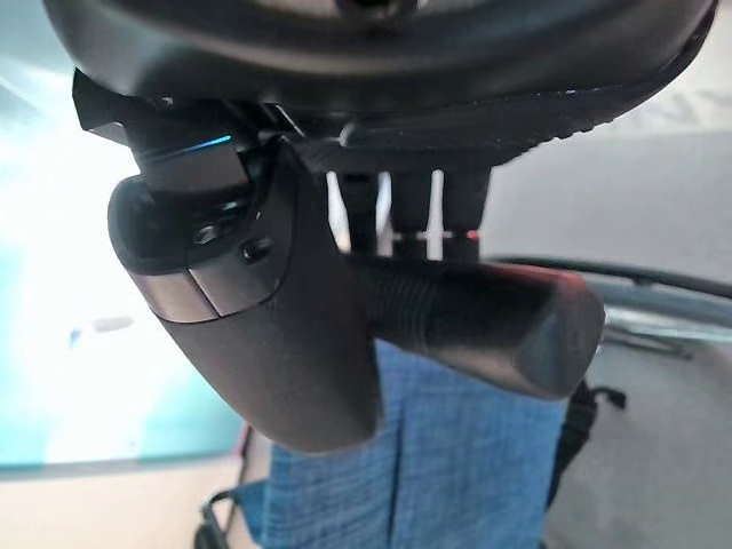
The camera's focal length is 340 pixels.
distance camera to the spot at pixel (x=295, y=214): 6 centimetres
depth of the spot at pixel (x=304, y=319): 6 centimetres
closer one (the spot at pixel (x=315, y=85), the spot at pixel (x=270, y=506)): the spot at pixel (x=315, y=85)
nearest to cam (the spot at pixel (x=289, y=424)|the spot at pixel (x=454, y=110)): the spot at pixel (x=454, y=110)
